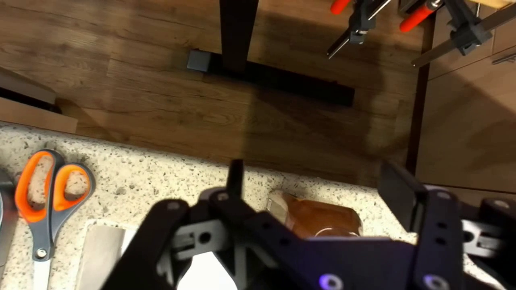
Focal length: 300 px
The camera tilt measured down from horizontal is 81 deg.
